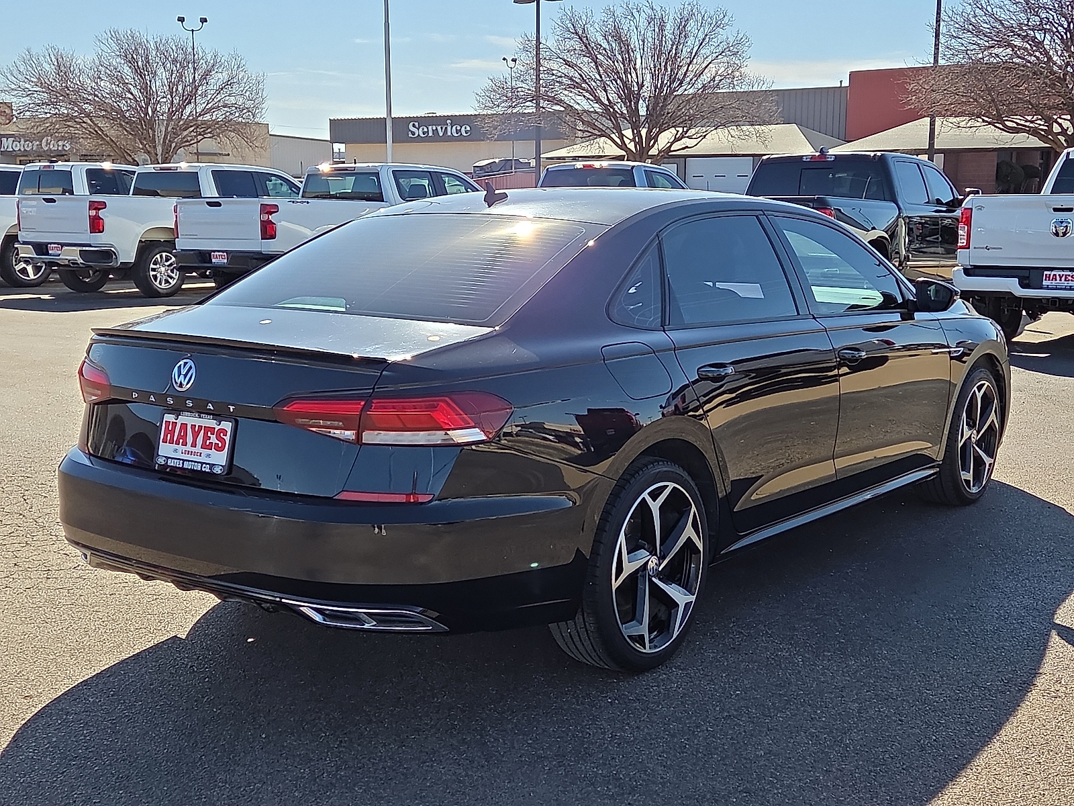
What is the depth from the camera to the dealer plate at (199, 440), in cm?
382.4
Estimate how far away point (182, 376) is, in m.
3.771
